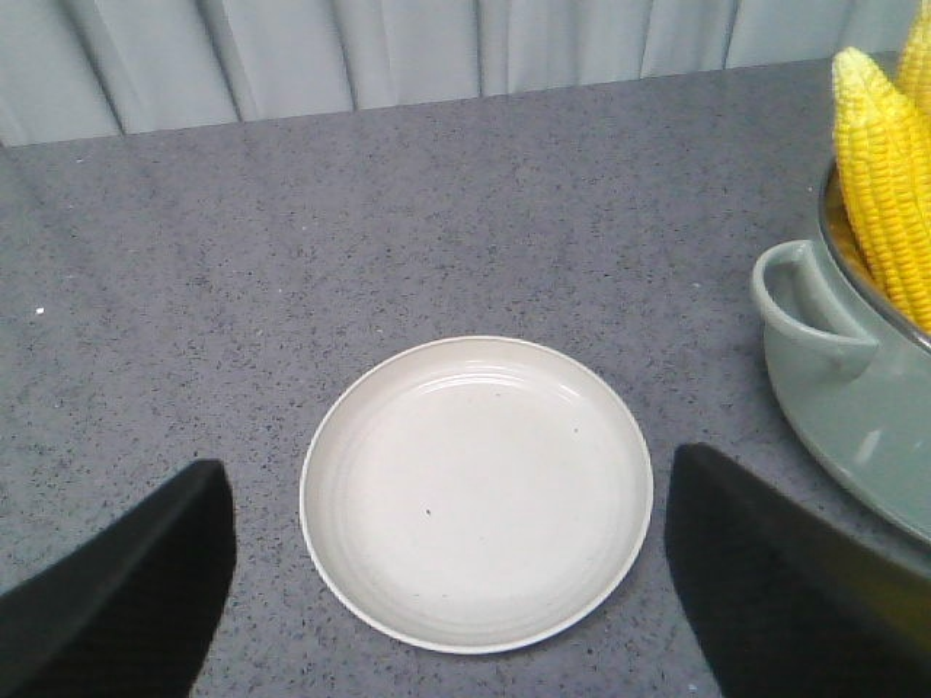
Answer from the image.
In normalised coordinates running from -1 at the left edge to +1 at the right edge, is the corn's horizontal coordinate negative or positive?
=> positive
Where should a robot be, right or left of the corn, to pull it away from the side edge of the picture it's nearest?
=> left
